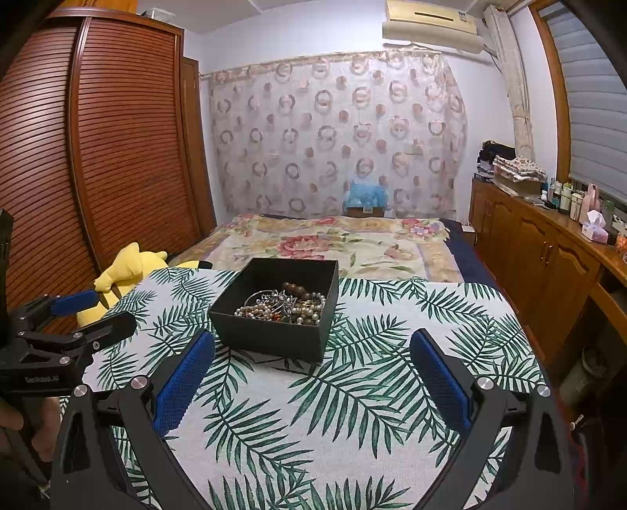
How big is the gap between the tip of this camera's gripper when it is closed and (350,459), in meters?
0.130

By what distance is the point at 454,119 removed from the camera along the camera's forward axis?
1.504m

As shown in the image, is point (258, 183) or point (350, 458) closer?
point (350, 458)

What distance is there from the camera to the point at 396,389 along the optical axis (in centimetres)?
20.7

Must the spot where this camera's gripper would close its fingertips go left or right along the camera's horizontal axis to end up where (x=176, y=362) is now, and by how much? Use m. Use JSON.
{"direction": "left", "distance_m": 0.054}

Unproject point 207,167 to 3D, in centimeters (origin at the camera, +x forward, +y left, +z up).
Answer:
(216.1, 107.7, 99.3)

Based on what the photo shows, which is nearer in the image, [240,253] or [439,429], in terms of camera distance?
[439,429]

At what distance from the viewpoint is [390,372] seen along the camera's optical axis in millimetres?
225

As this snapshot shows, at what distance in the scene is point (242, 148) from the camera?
2.023 meters

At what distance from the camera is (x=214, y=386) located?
0.224 meters

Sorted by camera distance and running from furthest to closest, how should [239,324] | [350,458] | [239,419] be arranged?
[239,324] → [239,419] → [350,458]

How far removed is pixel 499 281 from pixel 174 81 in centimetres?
247.6

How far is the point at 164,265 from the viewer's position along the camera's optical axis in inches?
28.74

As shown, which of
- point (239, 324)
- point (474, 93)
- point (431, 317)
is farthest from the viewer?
point (474, 93)

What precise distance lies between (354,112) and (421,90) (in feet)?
2.076

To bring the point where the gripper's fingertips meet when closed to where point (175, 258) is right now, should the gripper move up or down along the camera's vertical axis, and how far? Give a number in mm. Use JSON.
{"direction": "up", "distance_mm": 66}

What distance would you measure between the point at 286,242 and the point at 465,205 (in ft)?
5.591

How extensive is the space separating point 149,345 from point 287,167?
2027mm

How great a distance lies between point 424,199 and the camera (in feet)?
6.224

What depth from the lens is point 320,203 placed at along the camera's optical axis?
2154 millimetres

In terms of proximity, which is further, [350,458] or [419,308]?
[419,308]

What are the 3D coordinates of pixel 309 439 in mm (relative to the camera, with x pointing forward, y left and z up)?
(171, 2, -152)

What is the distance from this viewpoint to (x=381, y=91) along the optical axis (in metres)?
1.573

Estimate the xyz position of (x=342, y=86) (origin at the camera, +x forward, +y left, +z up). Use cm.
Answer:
(161.4, -24.9, 149.2)

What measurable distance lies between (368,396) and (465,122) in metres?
2.245

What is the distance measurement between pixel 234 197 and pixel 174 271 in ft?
6.590

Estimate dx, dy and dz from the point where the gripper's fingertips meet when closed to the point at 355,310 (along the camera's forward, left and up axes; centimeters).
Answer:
(19.0, -5.7, -2.6)
